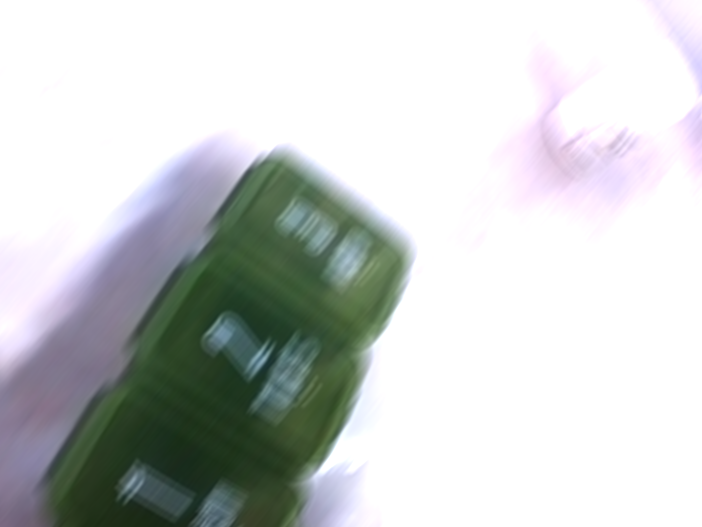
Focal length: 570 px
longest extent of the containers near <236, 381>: 4.2 centimetres
